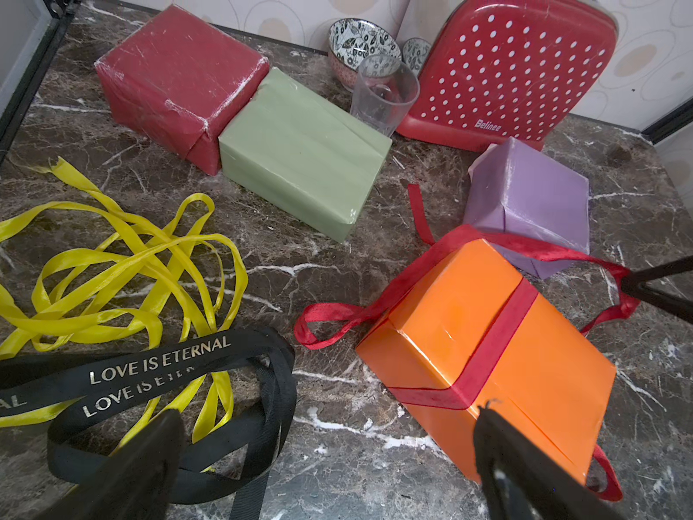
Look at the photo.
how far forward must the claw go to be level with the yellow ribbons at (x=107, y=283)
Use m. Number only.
0.176

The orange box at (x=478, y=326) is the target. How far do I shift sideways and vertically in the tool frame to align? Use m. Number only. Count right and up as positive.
[0.129, -0.071]

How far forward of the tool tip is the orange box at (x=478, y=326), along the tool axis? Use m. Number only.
0.136

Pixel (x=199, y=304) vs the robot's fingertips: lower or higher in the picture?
higher

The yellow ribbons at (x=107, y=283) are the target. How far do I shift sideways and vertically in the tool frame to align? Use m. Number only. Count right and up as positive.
[-0.209, -0.055]

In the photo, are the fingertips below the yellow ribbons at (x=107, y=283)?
yes

